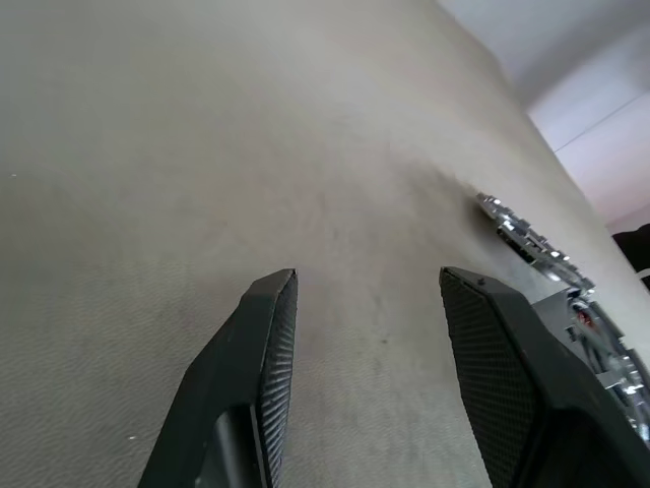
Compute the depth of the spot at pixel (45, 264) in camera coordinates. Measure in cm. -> 8.7cm
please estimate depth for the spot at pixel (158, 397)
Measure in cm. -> 8.8cm
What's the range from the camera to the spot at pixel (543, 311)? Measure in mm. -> 197mm
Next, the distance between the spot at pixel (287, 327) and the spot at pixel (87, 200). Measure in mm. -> 62mm
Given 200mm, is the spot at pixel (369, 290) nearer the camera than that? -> yes
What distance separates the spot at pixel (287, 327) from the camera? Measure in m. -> 0.098m
